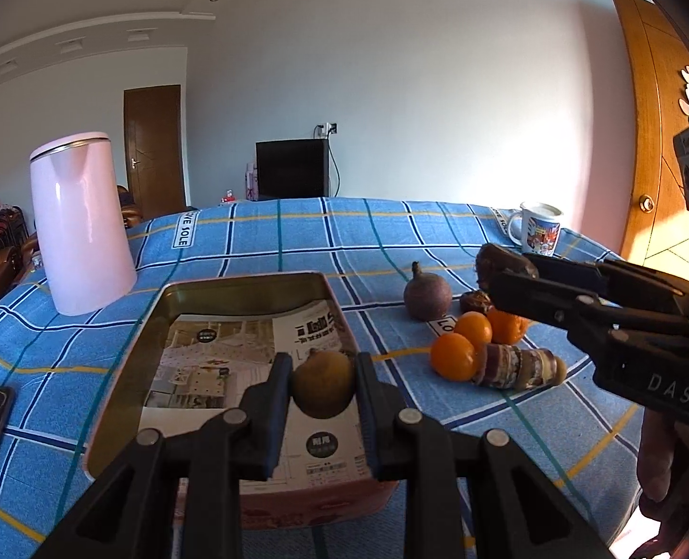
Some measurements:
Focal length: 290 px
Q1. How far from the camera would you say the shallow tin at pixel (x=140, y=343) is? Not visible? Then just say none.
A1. The camera is 16.3 cm from the shallow tin at pixel (x=140, y=343).

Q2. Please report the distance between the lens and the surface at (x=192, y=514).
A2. Close to 3.8 cm.

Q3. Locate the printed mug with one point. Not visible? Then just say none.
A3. (x=540, y=227)

